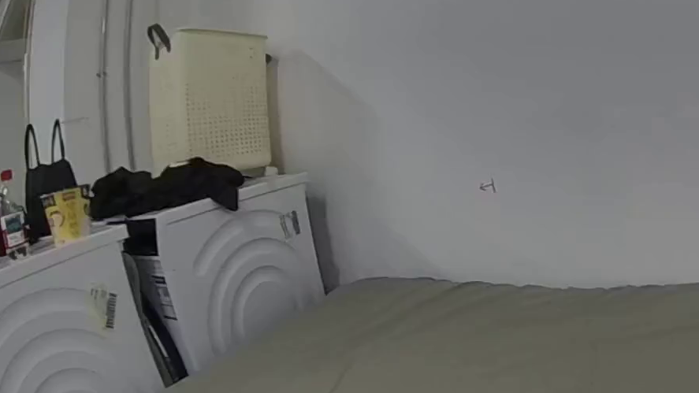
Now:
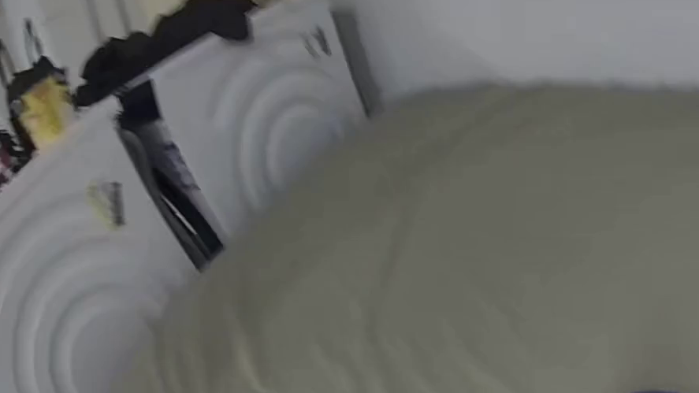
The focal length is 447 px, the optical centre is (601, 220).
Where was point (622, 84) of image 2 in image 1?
[540, 285]
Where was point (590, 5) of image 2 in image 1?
[513, 216]
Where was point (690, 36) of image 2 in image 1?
[595, 243]
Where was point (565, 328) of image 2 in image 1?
out of view
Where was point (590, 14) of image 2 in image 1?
[513, 224]
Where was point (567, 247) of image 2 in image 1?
out of view
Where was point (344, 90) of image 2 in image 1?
[309, 267]
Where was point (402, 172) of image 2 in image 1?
[345, 344]
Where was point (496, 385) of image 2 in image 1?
out of view
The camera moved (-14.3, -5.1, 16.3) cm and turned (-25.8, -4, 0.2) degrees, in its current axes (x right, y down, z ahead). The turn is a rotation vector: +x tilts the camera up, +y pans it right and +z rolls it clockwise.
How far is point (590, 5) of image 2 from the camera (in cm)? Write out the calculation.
In image 1: (513, 216)
Lens distortion: too large to triangulate
Depth by eye ≈ 99.4 cm
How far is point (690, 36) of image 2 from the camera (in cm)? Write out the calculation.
In image 1: (595, 243)
Lens distortion: too large to triangulate
Depth by eye ≈ 98.2 cm
